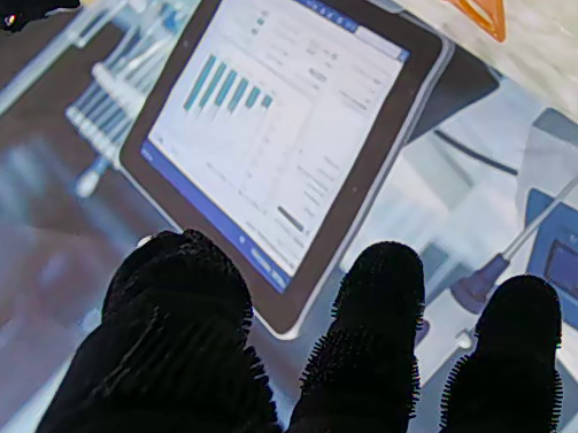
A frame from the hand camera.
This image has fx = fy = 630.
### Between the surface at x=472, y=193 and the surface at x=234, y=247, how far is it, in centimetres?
28.9

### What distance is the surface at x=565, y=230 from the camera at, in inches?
22.6

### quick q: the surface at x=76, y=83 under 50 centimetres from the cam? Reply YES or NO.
NO

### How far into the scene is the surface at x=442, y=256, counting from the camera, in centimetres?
63.4

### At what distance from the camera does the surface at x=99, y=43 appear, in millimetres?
988

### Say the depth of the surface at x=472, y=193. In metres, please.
0.640

